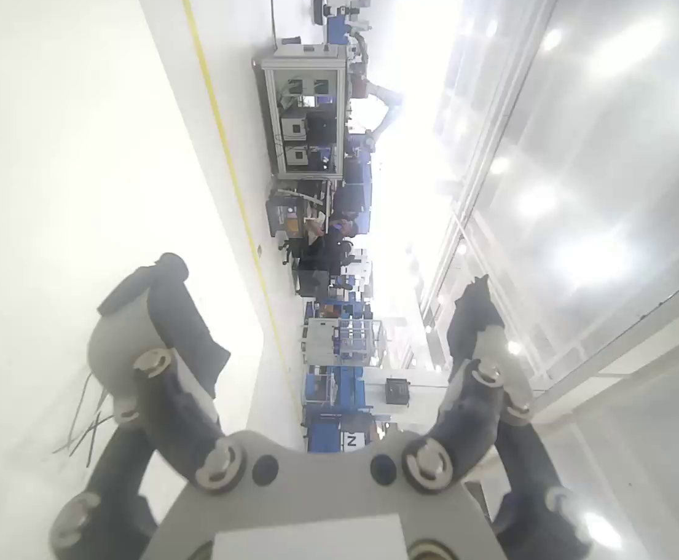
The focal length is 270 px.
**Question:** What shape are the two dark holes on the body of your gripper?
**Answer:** The two dark holes are round.

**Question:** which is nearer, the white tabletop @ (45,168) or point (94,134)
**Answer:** The white tabletop @ (45,168)

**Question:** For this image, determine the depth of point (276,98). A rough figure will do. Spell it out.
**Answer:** Two hundred seventy centimetres

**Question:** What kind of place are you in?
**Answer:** You are in a brightly lit indoor space that looks like a workshop or lab, with equipment in the background.

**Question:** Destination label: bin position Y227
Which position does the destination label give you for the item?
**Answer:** The label gives the position Y227.

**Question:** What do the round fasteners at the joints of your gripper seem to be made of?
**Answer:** They seem to be made of shiny metal.

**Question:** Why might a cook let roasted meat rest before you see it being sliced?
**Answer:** Resting lets the juices settle back into the meat, so less runs out when it is cut.

